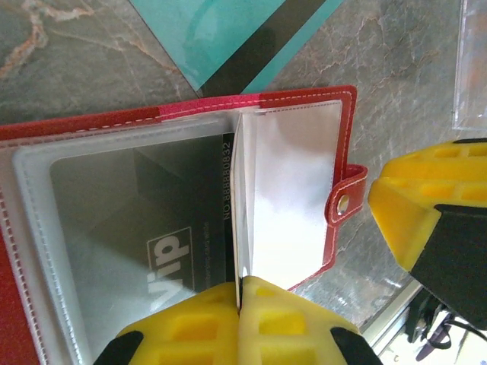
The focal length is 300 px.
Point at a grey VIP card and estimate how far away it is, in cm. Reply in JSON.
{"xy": [141, 209], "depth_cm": 9.0}
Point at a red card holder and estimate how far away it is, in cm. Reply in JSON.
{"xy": [24, 342], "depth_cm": 8.0}
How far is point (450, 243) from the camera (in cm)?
10.8
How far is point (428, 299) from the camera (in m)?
0.36
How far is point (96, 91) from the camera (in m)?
0.08
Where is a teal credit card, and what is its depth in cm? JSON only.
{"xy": [229, 46], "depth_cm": 10.0}
